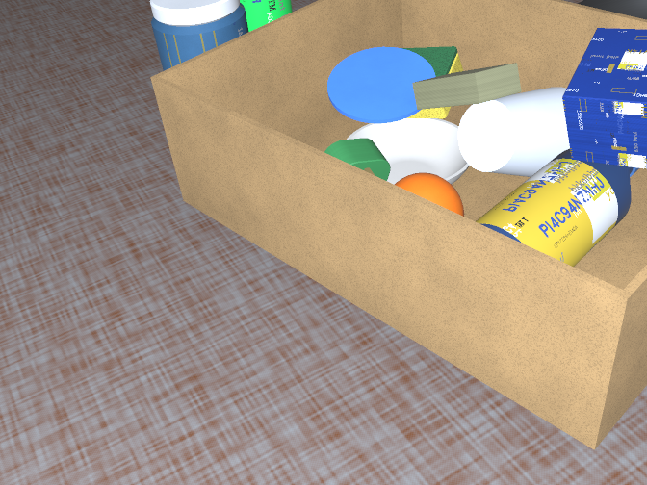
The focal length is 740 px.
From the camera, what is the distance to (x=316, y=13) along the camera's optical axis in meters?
0.680

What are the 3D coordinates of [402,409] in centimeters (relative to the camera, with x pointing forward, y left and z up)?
(46.1, -4.9, -10.4)

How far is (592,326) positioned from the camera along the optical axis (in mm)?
375

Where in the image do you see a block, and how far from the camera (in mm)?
(467, 87), 536 mm

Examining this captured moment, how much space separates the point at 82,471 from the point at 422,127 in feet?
1.319

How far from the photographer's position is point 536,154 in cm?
55.6

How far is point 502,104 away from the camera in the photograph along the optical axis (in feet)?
1.779

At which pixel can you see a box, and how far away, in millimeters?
(643, 98), 462 millimeters

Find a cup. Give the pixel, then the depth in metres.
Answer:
(515, 132), 0.537 metres

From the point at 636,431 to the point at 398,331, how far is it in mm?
163

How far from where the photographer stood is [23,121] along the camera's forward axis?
809mm

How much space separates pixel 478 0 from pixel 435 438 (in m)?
0.428

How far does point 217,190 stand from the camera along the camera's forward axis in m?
0.604

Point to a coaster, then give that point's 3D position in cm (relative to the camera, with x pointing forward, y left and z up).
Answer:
(377, 84), at (63.2, -4.6, 13.5)

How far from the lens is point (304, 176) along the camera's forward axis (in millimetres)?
500

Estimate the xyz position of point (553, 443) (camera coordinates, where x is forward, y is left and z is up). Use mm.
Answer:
(431, -134, -117)

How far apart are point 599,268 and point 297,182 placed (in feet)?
0.753

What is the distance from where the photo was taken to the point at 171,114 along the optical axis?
59.4cm
